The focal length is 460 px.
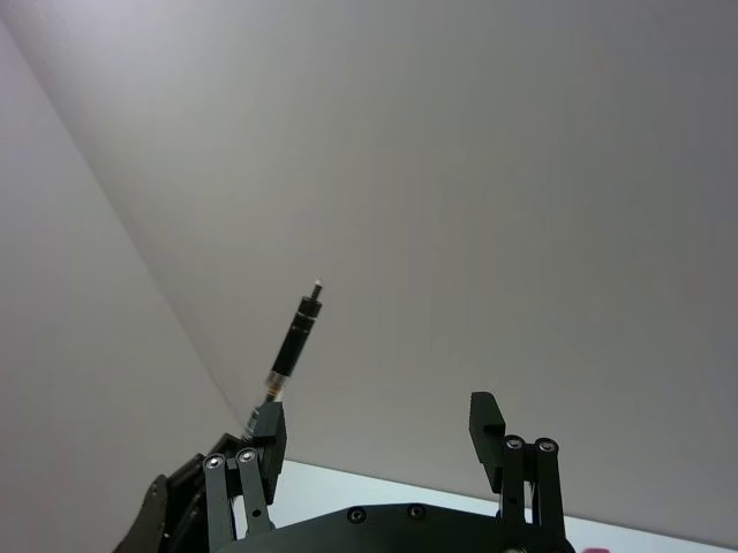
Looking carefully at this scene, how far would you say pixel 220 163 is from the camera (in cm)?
55.2

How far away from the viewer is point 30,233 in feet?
2.546

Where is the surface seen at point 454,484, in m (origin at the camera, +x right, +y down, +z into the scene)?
(0.106, 0.249, 0.540)

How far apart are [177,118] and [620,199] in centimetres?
51.7

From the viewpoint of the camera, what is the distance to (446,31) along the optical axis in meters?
0.301

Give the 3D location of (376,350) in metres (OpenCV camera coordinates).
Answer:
(0.012, 0.085, 0.521)

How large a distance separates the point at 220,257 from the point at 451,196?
42.0cm

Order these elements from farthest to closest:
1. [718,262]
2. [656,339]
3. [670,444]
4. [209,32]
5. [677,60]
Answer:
[209,32] → [670,444] → [656,339] → [718,262] → [677,60]

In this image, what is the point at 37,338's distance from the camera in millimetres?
764

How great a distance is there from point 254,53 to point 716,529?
0.554 meters

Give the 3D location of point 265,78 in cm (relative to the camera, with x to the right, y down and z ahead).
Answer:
(-9.7, -19.1, 43.6)

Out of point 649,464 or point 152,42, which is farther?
point 152,42

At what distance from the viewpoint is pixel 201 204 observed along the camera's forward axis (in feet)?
2.076

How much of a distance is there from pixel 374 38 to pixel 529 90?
12.7 centimetres

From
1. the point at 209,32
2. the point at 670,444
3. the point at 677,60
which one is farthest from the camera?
the point at 209,32

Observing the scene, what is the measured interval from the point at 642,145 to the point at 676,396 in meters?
0.176

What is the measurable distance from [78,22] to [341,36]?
19.24 inches

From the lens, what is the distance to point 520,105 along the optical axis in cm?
29.1

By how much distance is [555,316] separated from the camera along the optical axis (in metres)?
0.346

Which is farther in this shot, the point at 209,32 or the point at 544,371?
the point at 209,32

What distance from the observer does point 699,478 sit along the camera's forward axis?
328 mm

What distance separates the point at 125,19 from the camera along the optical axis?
545mm

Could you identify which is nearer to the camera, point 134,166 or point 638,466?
point 638,466
